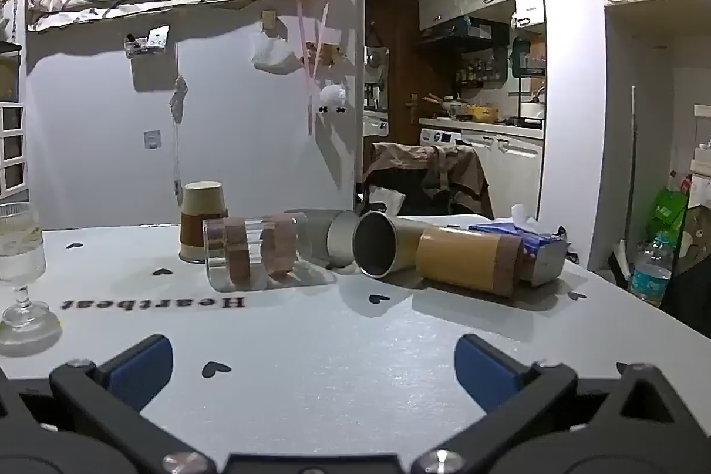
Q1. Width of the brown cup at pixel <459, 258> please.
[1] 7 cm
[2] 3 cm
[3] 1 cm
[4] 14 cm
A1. [1] 7 cm

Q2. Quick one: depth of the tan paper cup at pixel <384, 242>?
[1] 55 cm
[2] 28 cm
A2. [1] 55 cm

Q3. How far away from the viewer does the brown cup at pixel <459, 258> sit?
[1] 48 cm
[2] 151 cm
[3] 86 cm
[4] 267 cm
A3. [1] 48 cm

